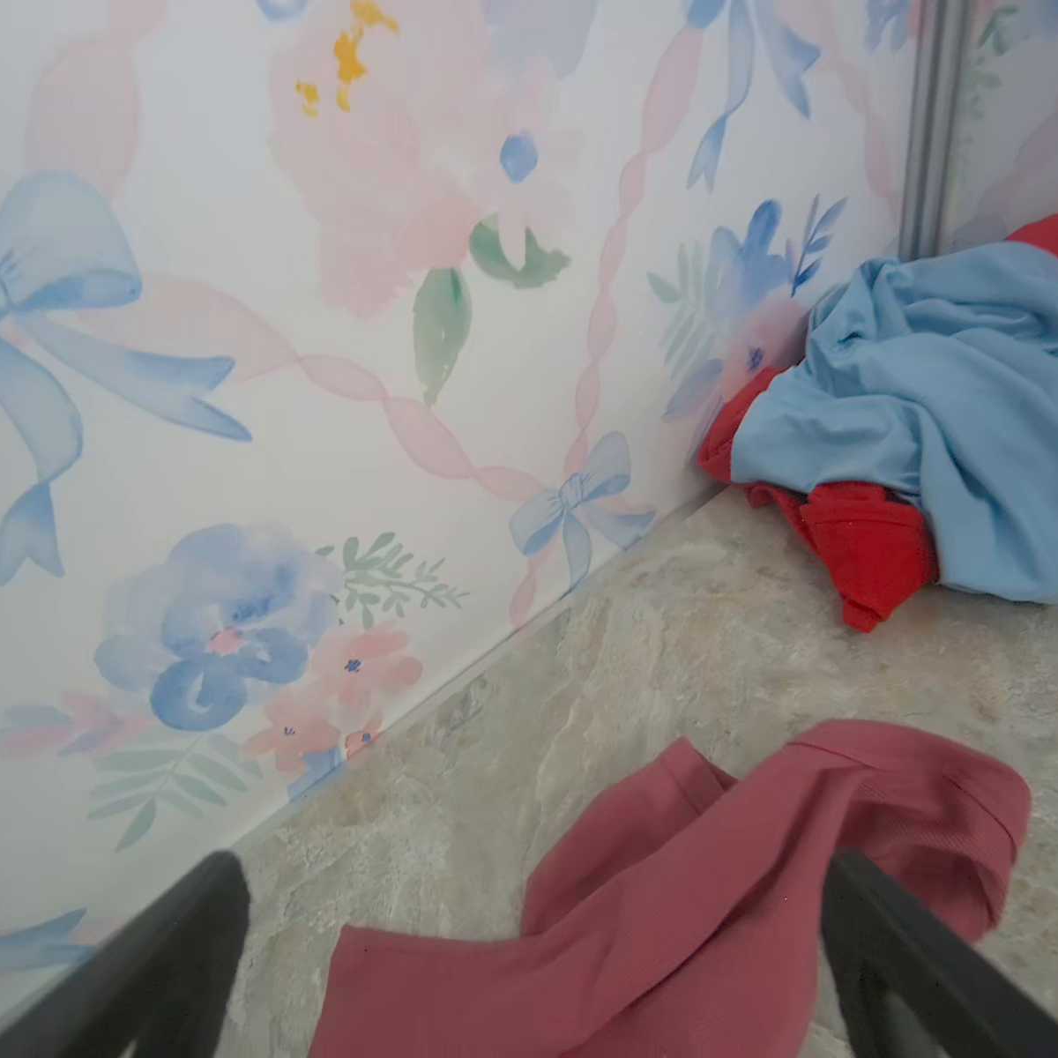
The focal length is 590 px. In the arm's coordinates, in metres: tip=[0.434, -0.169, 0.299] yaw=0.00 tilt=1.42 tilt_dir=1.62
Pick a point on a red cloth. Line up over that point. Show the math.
Red cloth: at (662, 957)
Going straight down, the gripper lands: below the image
Gap right in the image ~ -0.003 m
Gap up in the image ~ 0.075 m
Image right, in the arm's axes = (cos(yaw), sin(yaw)) = (cos(0.00), sin(0.00)) = (1.000, 0.000)
Image up, in the arm's axes = (-sin(yaw), cos(yaw)) = (0.000, 1.000)
Move = gap right * image right + gap up * image up = -0.003 * (1.000, 0.000) + 0.075 * (0.000, 1.000) = (-0.003, 0.075) m
Target = tip + move = (0.434, -0.169) + (-0.003, 0.075) = (0.431, -0.094) m
Length of the move = sqrt((-0.003)**2 + 0.075**2) = 0.075 m
Lined up already (within 0.02 m)? 0.075 >= 0.02, so no
